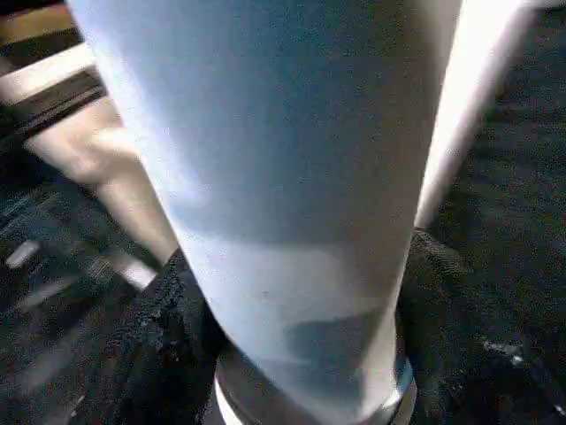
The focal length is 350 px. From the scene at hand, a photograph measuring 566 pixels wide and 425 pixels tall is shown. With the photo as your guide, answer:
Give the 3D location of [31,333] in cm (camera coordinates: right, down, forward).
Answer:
(-11.5, 5.4, 15.8)

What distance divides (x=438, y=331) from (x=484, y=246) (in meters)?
0.102

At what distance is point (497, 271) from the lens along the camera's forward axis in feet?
0.486

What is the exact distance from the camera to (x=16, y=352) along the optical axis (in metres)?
0.153

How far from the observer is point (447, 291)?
74mm

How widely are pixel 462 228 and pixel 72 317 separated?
0.188m

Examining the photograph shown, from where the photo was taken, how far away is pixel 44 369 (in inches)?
5.72

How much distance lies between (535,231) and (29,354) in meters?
0.233

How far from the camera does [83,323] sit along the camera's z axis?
15.8 centimetres

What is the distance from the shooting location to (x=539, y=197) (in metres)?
0.172

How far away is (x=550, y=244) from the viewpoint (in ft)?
0.504

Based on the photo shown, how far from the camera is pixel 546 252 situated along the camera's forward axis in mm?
151

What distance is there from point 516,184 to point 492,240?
4.2 centimetres

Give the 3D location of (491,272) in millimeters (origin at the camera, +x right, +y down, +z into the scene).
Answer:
(89, 24, 148)
